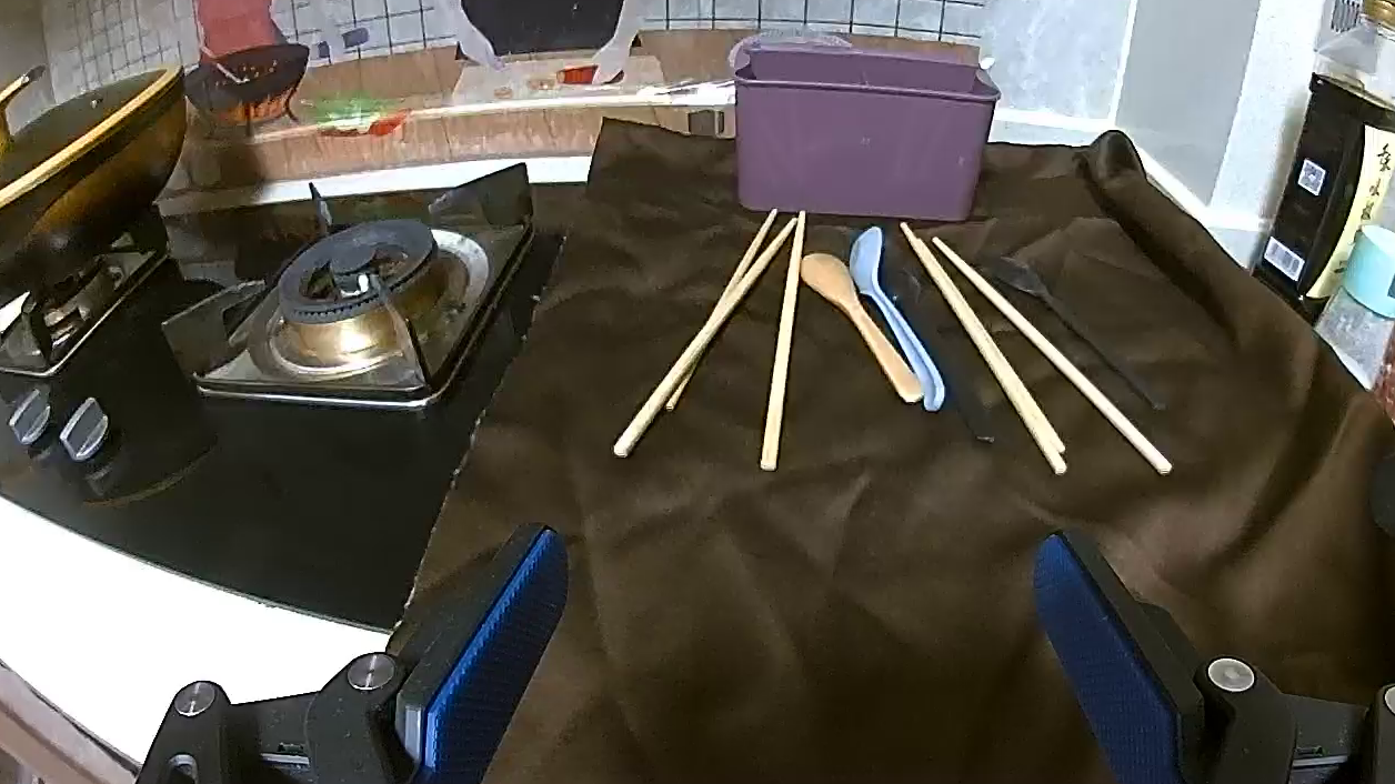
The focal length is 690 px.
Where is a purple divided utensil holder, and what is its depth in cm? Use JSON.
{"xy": [836, 131], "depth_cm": 46.4}
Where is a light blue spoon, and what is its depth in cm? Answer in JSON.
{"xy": [866, 251], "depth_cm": 41.4}
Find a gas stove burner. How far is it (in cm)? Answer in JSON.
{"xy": [342, 277], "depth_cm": 36.0}
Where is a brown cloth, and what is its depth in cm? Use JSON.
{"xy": [799, 757], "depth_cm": 19.4}
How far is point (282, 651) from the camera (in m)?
0.197
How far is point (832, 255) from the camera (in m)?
0.449
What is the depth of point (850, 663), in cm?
22.4
